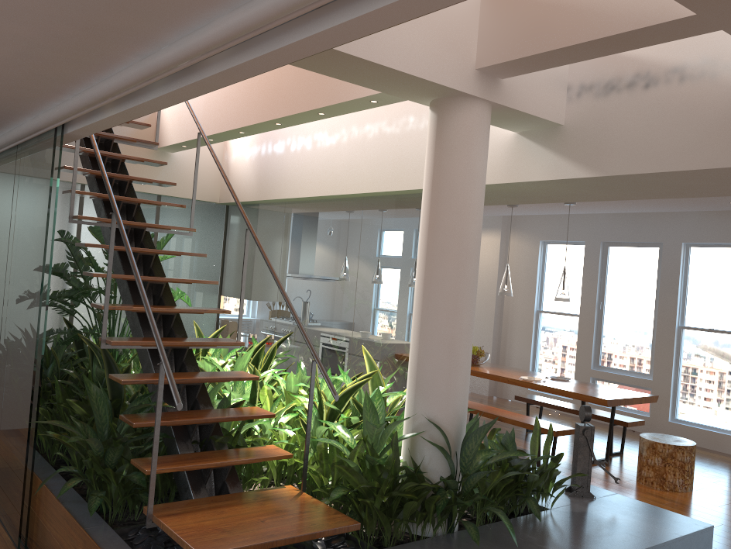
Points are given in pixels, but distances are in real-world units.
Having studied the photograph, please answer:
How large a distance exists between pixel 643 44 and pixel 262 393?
10.7 feet

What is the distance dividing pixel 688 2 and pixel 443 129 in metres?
1.31

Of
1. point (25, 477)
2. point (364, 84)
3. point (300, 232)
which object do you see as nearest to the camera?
point (364, 84)

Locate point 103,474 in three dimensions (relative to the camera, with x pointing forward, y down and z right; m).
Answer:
(3.36, 0.98, -1.28)

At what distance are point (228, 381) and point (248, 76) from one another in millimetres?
1896

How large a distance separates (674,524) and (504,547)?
1217mm

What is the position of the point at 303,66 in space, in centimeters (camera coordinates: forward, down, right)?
(319, -97, -29)

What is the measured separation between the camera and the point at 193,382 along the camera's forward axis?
11.8ft

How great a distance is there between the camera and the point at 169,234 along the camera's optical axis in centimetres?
574

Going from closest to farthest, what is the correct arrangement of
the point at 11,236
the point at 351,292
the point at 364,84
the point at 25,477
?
the point at 364,84, the point at 25,477, the point at 11,236, the point at 351,292

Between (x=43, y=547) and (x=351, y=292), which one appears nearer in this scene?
(x=43, y=547)

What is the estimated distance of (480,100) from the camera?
11.5 feet

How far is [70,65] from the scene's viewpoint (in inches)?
105

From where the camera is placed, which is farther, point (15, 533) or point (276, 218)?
point (276, 218)

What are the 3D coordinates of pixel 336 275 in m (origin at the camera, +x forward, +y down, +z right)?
(5.79, 0.01, -0.25)

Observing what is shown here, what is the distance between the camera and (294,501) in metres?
3.27

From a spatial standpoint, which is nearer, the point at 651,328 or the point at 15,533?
the point at 15,533

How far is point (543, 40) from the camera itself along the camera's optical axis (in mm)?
3123

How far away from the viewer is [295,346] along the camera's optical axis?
6211mm

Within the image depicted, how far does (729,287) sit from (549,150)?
16.5ft

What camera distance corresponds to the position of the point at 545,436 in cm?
776

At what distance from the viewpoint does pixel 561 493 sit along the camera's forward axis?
13.1 feet

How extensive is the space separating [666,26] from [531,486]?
2.42 m
